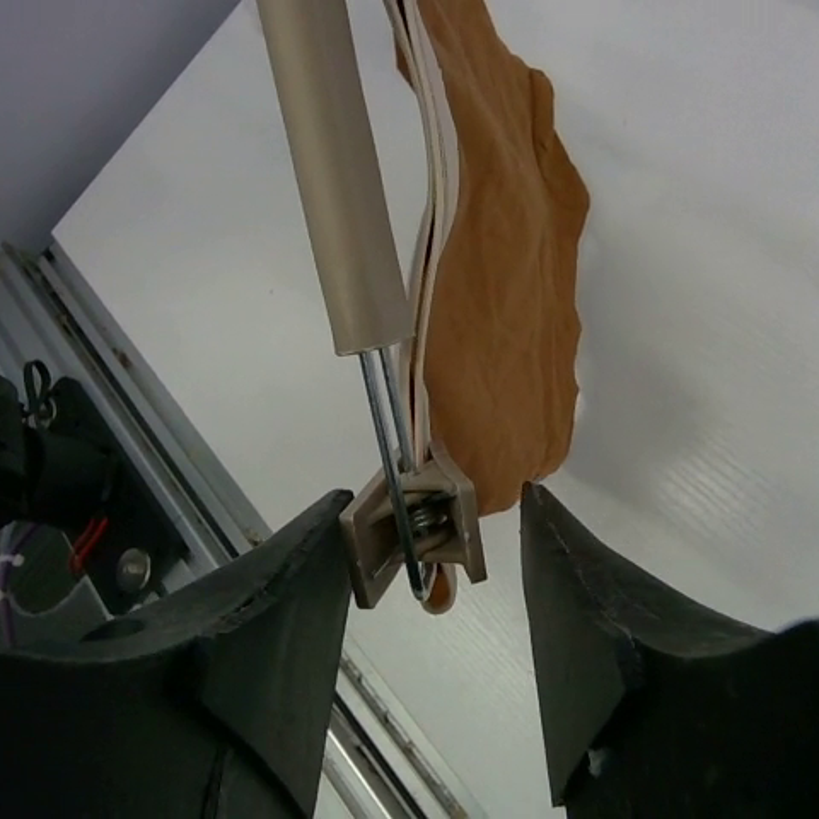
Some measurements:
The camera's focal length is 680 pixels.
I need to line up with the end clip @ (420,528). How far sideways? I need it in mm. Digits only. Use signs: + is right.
-3
